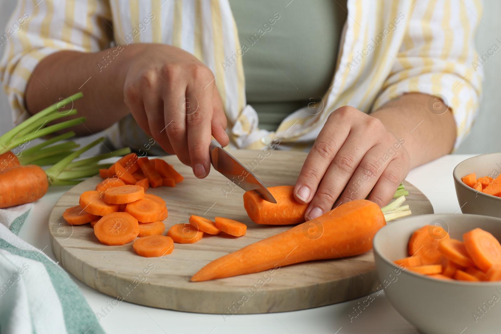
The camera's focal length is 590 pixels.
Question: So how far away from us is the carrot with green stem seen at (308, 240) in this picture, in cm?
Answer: 44.5

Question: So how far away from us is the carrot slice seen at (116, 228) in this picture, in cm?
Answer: 47.8

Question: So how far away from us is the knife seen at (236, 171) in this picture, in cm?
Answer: 52.4

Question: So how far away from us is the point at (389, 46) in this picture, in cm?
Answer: 72.3

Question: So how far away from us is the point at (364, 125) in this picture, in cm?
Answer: 52.5

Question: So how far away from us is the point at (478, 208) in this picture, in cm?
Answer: 44.9

